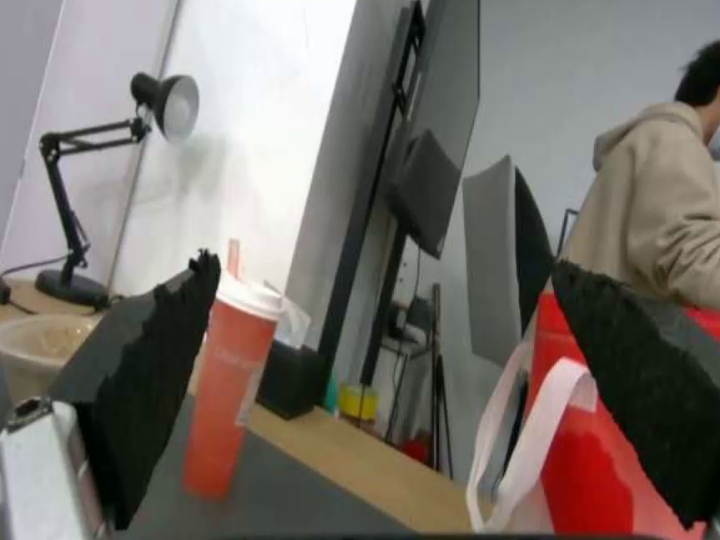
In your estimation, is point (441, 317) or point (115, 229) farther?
point (441, 317)

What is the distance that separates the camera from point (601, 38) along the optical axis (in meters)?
2.627

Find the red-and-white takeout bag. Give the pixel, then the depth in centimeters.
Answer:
(588, 437), 25.1 centimeters

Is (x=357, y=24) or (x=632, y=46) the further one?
(x=632, y=46)

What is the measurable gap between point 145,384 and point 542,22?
3225 millimetres

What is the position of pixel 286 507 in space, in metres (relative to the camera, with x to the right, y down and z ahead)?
(-0.090, 0.218, 0.494)

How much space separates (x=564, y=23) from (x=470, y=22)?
1.944m

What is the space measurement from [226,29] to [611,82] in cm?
252.7

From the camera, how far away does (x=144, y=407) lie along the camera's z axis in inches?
3.37

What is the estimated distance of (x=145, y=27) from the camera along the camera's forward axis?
3.668 feet

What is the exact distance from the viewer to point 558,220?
2621 millimetres

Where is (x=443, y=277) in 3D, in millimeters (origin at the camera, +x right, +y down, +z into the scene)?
(590, 37, 2883)

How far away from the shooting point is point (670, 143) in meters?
0.984

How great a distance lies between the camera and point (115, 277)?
1.109m

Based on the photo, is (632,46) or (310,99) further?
(632,46)

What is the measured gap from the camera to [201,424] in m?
0.447

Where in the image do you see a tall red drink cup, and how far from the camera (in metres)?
(224,386), 0.446 metres

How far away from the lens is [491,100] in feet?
9.231

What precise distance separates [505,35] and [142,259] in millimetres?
2655
